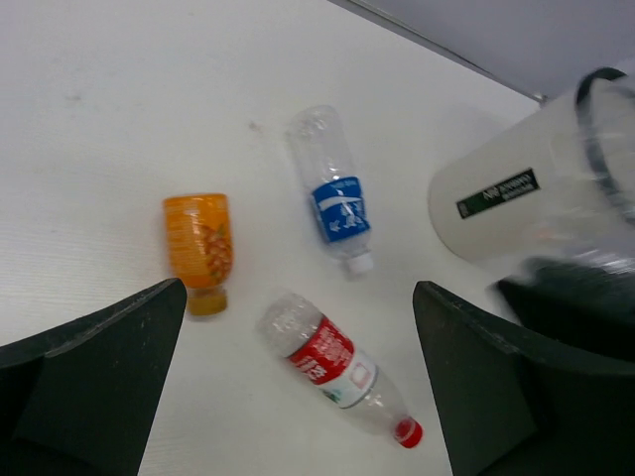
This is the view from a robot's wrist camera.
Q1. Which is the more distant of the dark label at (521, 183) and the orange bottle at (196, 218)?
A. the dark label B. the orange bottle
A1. A. the dark label

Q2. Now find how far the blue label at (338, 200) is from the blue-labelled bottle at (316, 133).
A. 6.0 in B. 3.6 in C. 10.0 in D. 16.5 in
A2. B. 3.6 in

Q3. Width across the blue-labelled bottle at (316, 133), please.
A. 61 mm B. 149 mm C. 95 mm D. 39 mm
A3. A. 61 mm

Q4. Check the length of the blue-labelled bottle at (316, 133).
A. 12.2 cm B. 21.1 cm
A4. B. 21.1 cm

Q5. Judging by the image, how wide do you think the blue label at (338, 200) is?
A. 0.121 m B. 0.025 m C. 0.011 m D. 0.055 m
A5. D. 0.055 m

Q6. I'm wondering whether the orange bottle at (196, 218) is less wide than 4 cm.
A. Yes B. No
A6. B. No

